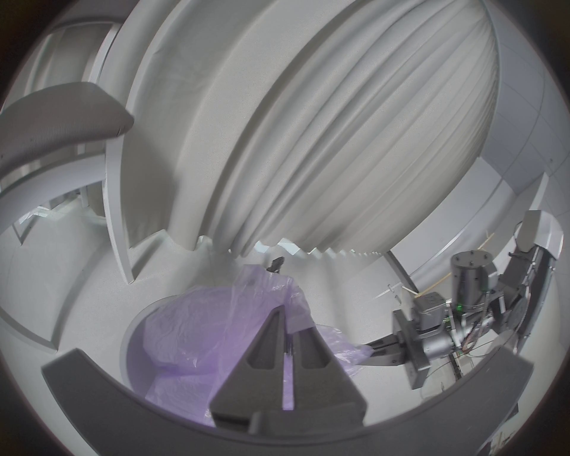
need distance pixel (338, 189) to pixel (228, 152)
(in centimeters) 53.1cm.
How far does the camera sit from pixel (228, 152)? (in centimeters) 30.9cm.
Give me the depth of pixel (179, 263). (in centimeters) 46.3cm.
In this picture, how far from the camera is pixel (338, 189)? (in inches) 26.9in.
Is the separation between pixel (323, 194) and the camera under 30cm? No.
